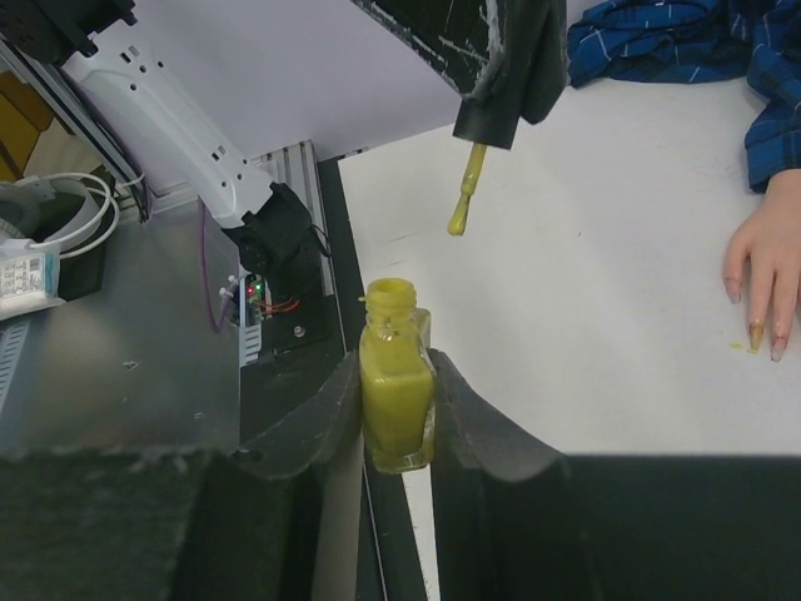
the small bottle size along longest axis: 1.9 inches
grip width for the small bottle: 0.7 inches
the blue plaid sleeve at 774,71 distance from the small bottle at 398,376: 28.7 inches
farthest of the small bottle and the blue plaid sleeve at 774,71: the blue plaid sleeve
